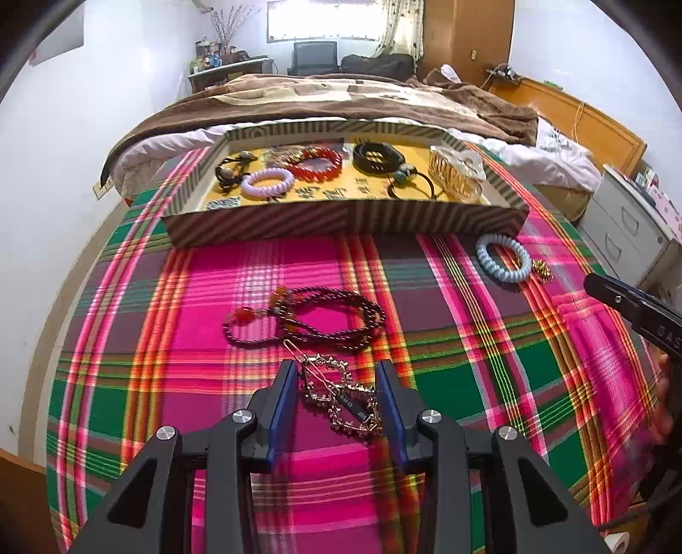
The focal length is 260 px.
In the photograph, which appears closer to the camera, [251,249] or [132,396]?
[132,396]

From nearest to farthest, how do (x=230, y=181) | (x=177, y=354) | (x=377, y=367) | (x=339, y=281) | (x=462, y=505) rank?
(x=462, y=505), (x=377, y=367), (x=177, y=354), (x=339, y=281), (x=230, y=181)

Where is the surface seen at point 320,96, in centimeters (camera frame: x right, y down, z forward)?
(-6.8, -78.8, 79.6)

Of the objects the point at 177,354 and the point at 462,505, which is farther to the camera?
the point at 177,354

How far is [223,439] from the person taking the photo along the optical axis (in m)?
0.063

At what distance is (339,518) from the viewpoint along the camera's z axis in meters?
0.088

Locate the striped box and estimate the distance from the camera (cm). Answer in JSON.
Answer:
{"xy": [341, 220], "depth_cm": 18.8}

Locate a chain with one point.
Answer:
(341, 396)

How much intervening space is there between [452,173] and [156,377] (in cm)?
30.5

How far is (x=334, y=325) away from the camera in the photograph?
152 millimetres

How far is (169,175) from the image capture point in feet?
0.953

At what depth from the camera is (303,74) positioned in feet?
5.992

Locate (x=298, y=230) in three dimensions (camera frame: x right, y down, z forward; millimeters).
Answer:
(-30, -51, 192)

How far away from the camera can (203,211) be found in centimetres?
16.5

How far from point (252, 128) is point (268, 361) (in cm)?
33.5

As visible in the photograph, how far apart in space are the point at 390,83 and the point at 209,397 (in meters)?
2.121

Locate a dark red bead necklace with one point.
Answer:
[307,318]

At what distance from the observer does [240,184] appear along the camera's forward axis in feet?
0.817

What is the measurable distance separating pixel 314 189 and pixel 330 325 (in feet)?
0.485

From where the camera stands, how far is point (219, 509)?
0.039 meters

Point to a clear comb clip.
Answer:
(454, 175)
